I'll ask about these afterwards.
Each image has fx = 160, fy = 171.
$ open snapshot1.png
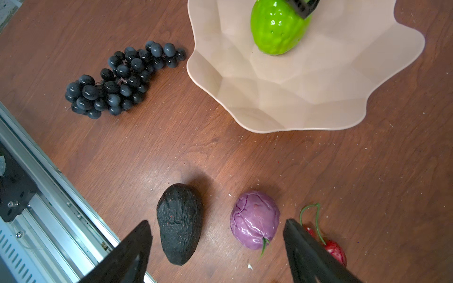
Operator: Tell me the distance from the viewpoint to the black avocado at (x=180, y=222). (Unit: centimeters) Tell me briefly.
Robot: 18.2 cm, roughly.
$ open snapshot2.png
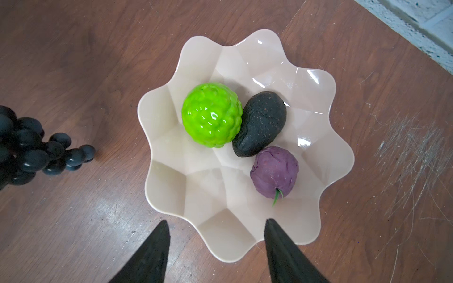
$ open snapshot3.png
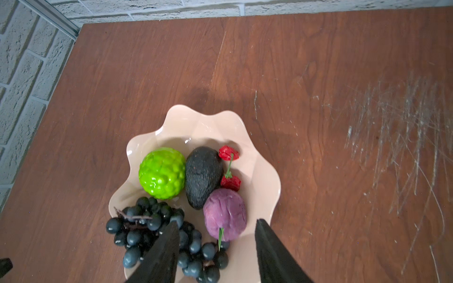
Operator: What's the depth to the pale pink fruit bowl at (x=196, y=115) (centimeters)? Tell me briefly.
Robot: Estimated at 25.2 cm.
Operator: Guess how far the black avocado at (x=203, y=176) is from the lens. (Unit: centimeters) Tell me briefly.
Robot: Close to 22.5 cm.
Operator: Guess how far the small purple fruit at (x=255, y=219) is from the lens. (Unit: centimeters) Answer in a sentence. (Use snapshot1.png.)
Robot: The camera is 17.2 cm from the small purple fruit at (x=255, y=219).
